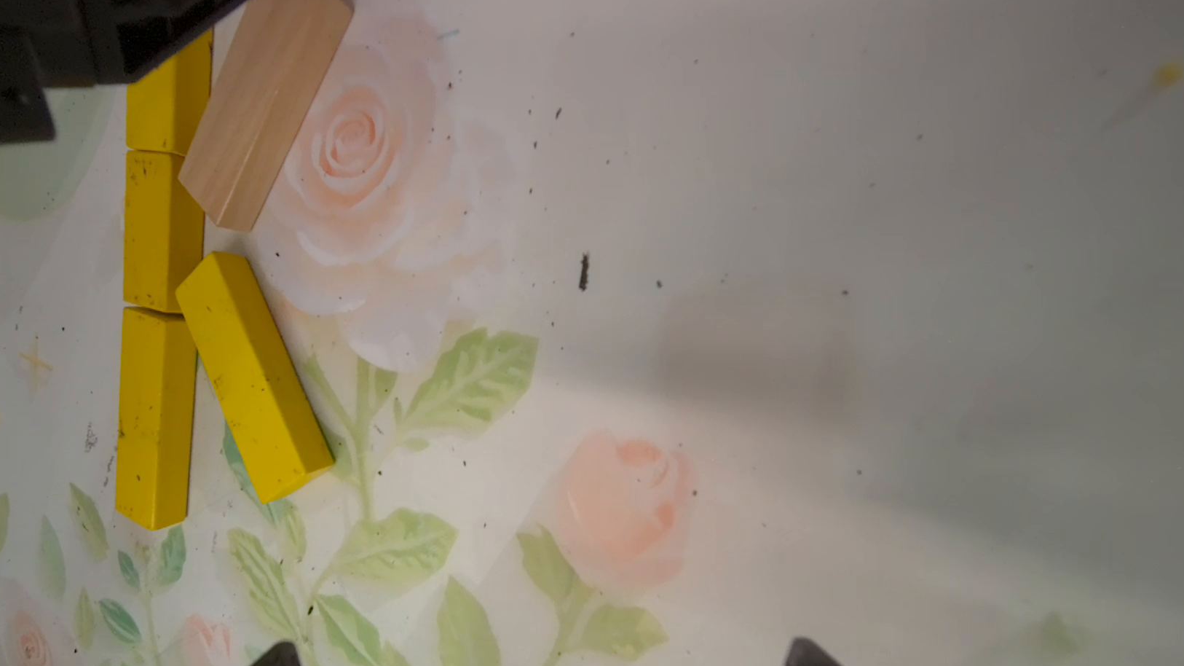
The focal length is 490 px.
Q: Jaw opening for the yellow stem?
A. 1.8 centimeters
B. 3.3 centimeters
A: B
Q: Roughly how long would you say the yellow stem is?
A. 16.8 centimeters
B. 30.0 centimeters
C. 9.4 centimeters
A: C
